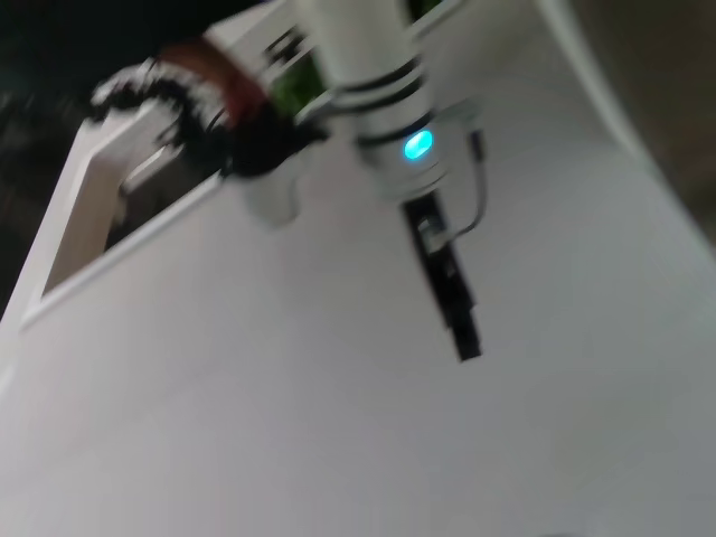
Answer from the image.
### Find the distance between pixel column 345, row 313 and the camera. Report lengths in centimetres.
Looks like 74.1 cm.

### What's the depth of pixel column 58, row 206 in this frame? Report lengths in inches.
Maybe 54.4 in.

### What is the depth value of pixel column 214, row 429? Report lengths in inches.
Around 29.8 in.

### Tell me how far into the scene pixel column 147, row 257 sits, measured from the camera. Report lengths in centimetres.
Around 108.1 cm.

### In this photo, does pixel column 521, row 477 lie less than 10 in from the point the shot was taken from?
No

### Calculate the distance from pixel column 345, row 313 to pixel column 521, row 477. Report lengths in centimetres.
About 28.1 cm.

